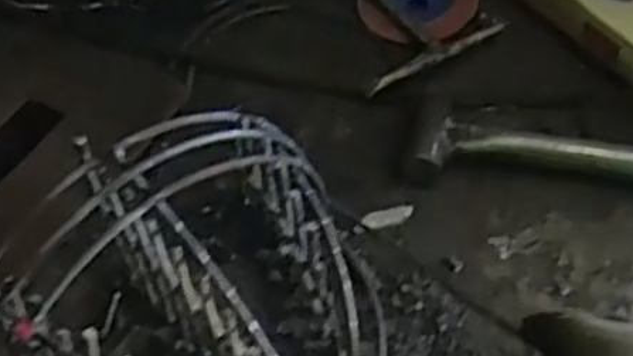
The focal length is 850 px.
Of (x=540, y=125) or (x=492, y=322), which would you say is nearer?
(x=492, y=322)

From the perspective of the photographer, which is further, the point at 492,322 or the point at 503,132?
the point at 503,132

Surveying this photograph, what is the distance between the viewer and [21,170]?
1.911 ft

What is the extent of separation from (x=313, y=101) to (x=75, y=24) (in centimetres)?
20.7

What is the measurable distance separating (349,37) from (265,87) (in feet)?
0.27

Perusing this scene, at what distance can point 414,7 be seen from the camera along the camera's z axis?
2.290 ft

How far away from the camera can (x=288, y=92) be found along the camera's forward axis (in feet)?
2.14

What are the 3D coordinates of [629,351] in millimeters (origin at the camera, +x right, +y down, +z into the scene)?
(136, 75, 375)

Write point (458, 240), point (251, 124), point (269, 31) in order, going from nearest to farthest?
point (251, 124) < point (458, 240) < point (269, 31)

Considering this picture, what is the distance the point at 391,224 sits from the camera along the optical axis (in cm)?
56.1

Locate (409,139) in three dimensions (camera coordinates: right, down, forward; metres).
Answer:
(0.064, -0.026, 0.592)

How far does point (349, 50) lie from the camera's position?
67.8 centimetres

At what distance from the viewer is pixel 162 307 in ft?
1.69

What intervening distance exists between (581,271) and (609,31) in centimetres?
18.8

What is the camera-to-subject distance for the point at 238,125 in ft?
1.61

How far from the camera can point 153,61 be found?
0.67 meters

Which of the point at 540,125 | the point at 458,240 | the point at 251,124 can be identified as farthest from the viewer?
the point at 540,125

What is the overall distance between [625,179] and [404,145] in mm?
147

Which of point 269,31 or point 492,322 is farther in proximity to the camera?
point 269,31

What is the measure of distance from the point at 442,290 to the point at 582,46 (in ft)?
0.79

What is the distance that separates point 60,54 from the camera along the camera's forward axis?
665 mm

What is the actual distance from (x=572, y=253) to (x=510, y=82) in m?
0.15

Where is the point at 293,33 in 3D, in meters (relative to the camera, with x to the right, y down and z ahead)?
(-0.019, -0.116, 0.690)
